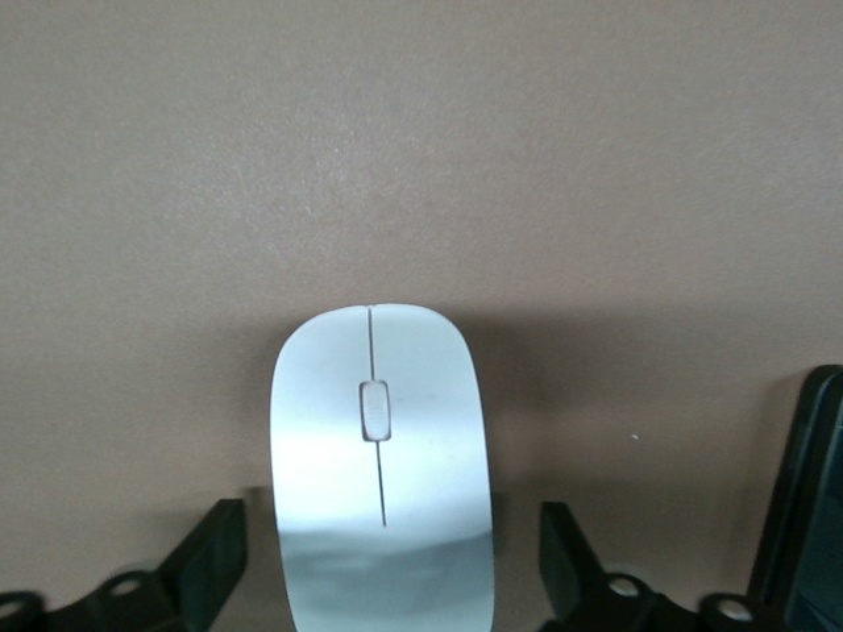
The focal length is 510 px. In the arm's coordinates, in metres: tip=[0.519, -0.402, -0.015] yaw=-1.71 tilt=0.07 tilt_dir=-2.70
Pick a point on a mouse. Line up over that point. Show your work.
Mouse: pixel (382, 494)
Where the gripper would land: (393, 514)
Error right in the image ≈ -0.002 m
Error up in the image ≈ 0.020 m
Image right, in the arm's axes = (cos(yaw), sin(yaw)) = (cos(-1.71), sin(-1.71)) = (-0.139, -0.990)
Image up, in the arm's axes = (-sin(yaw), cos(yaw)) = (0.990, -0.139)
Move = error right * image right + error up * image up = -0.002 * (-0.139, -0.990) + 0.020 * (0.990, -0.139) = (0.020, -0.001) m
Goal = tip + move = (0.519, -0.402) + (0.020, -0.001) = (0.539, -0.403) m
Distance to move = sqrt(0.020^2 + (-0.001)^2) = 0.02002 m
Already lined up (within 0.02 m)? 0.02002 >= 0.02, so no
